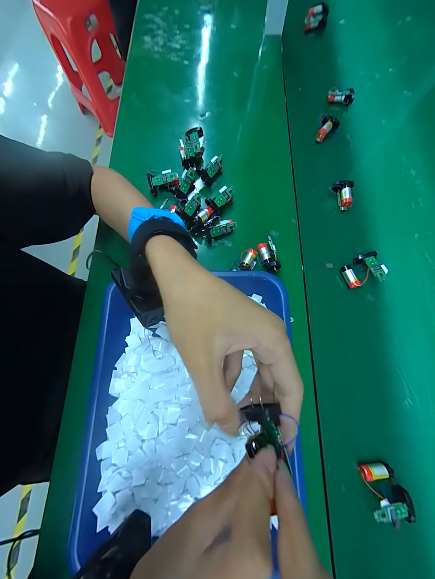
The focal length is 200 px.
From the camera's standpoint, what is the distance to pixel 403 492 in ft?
0.804

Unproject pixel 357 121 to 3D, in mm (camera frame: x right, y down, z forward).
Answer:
(292, -353, 422)

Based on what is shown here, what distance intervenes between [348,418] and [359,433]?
0.065 ft

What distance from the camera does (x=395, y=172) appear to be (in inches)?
14.91

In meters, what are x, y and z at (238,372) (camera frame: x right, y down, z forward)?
(0.017, 0.069, 0.166)

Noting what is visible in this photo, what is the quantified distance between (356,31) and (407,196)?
0.457 metres

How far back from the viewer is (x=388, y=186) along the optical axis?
36.9 centimetres

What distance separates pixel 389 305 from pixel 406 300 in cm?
2.6

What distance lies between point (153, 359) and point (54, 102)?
2467mm

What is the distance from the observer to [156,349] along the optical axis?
283 millimetres

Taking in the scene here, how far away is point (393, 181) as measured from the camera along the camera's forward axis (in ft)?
1.223

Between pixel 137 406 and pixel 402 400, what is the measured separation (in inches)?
14.38

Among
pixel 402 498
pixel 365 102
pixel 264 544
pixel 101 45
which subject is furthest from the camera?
pixel 101 45

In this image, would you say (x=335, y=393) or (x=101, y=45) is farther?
(x=101, y=45)

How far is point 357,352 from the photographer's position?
324 mm

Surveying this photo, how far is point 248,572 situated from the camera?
77 mm

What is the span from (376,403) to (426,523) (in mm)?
129

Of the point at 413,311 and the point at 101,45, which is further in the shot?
the point at 101,45

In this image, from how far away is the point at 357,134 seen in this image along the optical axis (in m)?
0.409

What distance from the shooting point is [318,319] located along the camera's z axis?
352 mm

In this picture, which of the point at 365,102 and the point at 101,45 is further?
the point at 101,45

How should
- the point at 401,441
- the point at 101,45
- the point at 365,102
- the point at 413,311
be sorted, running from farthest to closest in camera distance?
the point at 101,45, the point at 365,102, the point at 413,311, the point at 401,441

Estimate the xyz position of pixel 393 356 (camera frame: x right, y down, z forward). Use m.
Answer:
(0.266, 0.102, 0.305)
